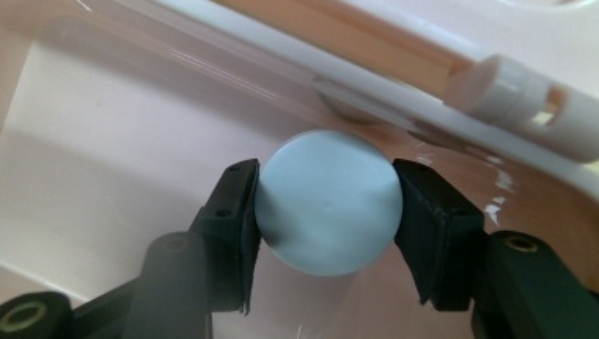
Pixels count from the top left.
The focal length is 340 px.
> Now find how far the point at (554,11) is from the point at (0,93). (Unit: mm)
222 mm.
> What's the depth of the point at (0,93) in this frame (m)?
0.166 m.
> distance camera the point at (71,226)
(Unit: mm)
182 mm.
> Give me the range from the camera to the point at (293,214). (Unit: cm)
9.3 cm.
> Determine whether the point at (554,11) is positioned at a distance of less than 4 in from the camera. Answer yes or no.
Yes.
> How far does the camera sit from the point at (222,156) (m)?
0.176 m.
